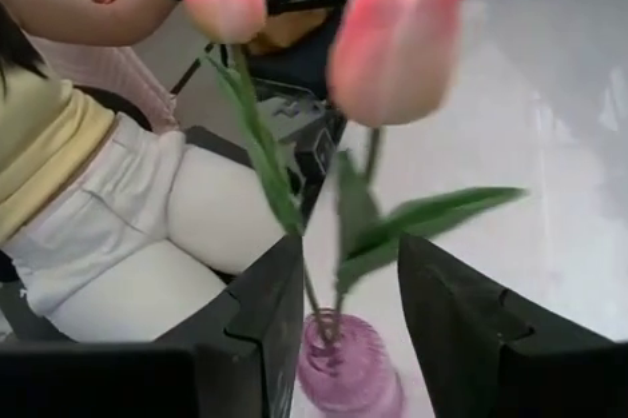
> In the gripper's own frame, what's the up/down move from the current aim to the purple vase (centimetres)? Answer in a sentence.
Seen from the wrist camera, the purple vase sits off the gripper axis vertically, at 14.6 cm down.
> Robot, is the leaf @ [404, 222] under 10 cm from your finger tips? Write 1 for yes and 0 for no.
1
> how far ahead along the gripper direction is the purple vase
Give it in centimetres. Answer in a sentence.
For the fingertips to be even with the purple vase, the arm must advance 10.6 cm.
